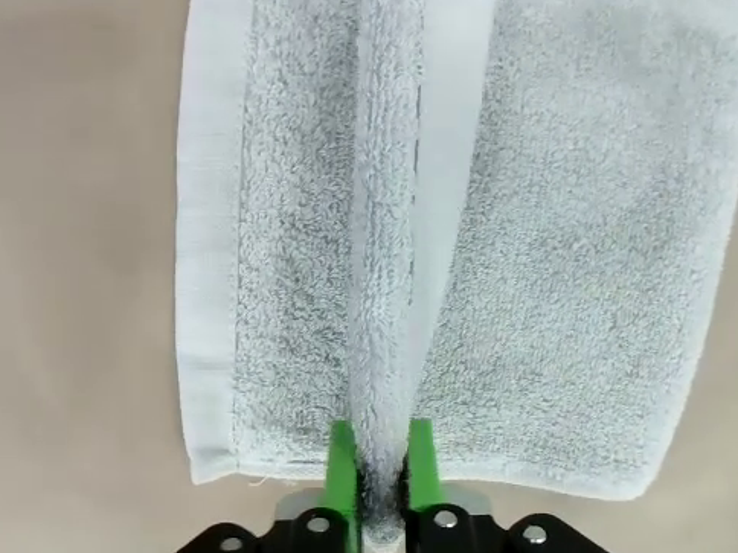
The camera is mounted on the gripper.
Q1. What's the distance from my viewpoint to point <662, 290> in centimetres? Reply in plain English.
A1. The scene depth at point <662, 290> is 16.5 cm.

Q2. Camera distance of point <444, 349> in centimetres? Reply in plain English.
A2. The camera is separated from point <444, 349> by 16.5 cm.

Q3. distance from camera to point <593, 209> in centimetres? Reply in plain English.
A3. The distance from the camera to point <593, 209> comes out to 15.6 cm.

Q4. What depth would a depth sensor at the camera report for point <343, 319> in centimetres? Reply in plain English.
A4. In this image, the depth of point <343, 319> is roughly 16.1 cm.

Q5. Looking at this photo, what's the depth of point <311, 157> in centimetres? Reply in plain English.
A5. The distance from the camera to point <311, 157> comes out to 14.6 cm.

Q6. is the camera less than 7 cm away from point <610, 156>
(yes/no)
A6. No

